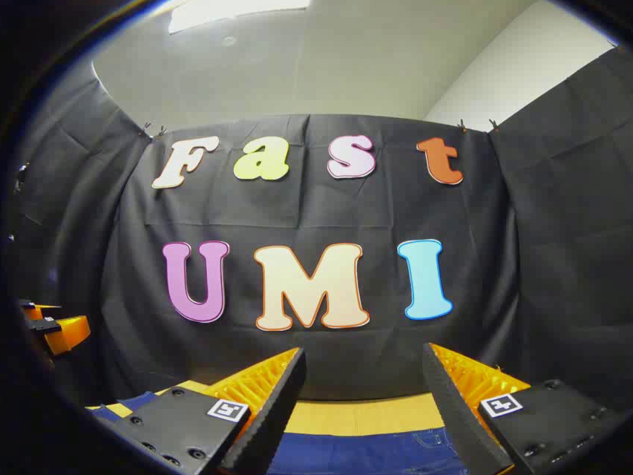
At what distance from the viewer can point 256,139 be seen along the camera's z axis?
83.8 centimetres

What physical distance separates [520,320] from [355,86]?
197.2cm

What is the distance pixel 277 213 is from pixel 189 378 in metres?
0.809

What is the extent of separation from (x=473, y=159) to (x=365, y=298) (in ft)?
2.638

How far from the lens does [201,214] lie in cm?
76.5

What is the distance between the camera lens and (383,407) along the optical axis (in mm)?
528

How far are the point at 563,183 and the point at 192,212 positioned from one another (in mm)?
1324

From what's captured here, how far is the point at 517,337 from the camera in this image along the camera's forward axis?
2.006 ft

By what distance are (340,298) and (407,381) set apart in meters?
0.398

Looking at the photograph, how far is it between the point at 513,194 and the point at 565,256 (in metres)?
0.385

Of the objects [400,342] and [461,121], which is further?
[461,121]

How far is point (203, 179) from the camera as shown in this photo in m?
0.786

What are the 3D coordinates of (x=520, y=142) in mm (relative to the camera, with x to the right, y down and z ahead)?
(824, -476, 641)

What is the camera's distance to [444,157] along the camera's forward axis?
0.823m

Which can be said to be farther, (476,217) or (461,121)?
(461,121)

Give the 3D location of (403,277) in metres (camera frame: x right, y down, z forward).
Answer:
(0.265, 0.140, 0.687)

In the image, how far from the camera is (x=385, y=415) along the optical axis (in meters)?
0.480

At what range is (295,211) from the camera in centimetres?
77.4

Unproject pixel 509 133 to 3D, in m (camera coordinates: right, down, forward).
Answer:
(0.822, -0.549, 0.696)

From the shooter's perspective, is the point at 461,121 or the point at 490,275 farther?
the point at 461,121

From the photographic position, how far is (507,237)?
0.705 m
